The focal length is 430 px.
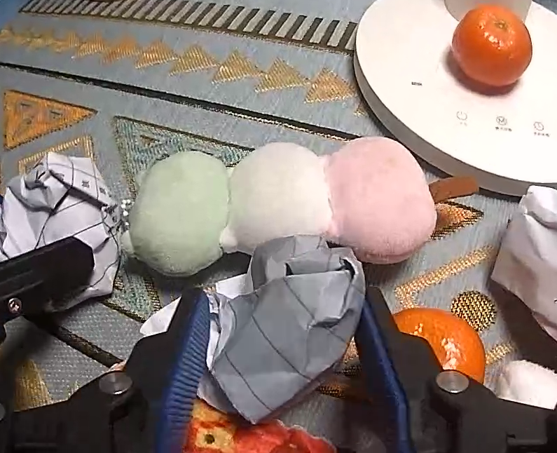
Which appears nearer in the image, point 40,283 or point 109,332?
point 40,283

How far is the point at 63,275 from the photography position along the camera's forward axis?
13.6cm

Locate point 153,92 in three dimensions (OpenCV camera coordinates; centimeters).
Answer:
(-6.8, -7.2, 22.0)

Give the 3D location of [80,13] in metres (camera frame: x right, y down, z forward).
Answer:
(-0.149, -0.156, 0.271)

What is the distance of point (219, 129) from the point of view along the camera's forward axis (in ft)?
0.668

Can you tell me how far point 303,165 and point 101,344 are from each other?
4.12 inches

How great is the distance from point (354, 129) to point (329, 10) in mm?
99

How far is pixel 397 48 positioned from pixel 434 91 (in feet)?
0.108

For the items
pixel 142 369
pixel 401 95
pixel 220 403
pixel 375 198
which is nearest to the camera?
pixel 142 369

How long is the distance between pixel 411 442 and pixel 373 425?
7.6 centimetres

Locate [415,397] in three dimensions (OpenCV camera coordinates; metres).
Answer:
(0.027, 0.034, 0.078)

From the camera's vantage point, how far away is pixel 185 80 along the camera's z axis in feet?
0.728

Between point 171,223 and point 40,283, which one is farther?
point 171,223

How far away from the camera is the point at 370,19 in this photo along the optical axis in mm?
211

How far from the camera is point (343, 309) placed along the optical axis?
11.1 centimetres

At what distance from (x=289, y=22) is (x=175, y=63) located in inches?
2.89

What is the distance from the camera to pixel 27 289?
11.7cm

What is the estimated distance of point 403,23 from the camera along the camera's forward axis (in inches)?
8.18

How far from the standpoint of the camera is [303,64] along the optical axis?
0.221m

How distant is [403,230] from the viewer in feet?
0.469

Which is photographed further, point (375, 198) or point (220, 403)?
point (375, 198)

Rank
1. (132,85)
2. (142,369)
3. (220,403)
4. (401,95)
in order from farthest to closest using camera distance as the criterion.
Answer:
(132,85) → (401,95) → (220,403) → (142,369)

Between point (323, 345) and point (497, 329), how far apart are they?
3.22 inches
